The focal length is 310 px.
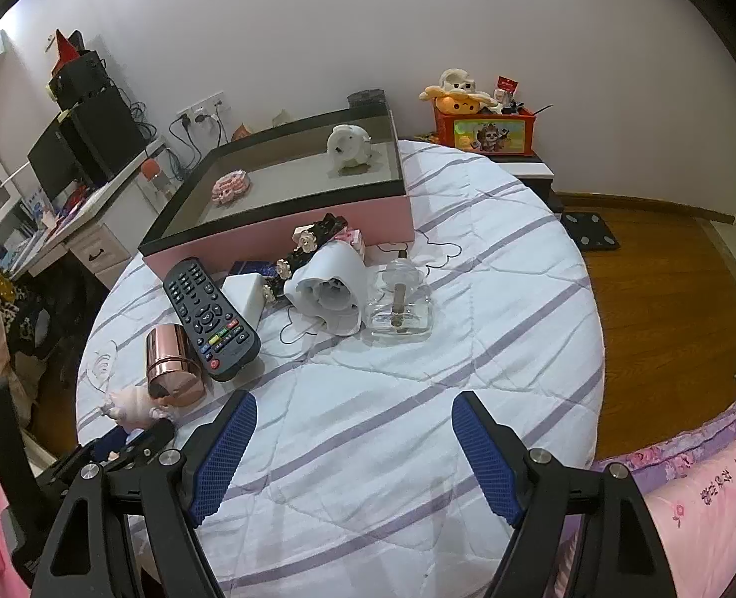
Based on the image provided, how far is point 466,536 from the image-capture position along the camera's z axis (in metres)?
0.118

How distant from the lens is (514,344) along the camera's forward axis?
181 millimetres

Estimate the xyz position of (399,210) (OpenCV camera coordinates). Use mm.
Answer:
(25, -69, 234)

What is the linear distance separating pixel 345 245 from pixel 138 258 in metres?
0.349

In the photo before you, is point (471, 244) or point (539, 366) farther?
point (471, 244)

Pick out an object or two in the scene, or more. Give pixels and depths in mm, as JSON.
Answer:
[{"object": "pink-walled box", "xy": [279, 228], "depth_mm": 246}]

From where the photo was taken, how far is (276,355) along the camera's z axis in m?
0.211

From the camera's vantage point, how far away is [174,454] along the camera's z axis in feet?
0.222

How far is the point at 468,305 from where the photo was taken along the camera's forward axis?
206 millimetres

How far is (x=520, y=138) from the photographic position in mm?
839

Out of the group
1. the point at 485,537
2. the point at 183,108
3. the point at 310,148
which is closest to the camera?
the point at 485,537

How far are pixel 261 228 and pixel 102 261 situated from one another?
1106mm

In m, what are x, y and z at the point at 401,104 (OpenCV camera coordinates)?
(0.134, -0.734, 0.991)

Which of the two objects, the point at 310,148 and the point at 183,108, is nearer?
the point at 310,148

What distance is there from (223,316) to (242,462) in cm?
10.5

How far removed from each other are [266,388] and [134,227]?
43.57 inches

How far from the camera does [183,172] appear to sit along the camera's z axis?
1.132m

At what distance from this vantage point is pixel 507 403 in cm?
15.9
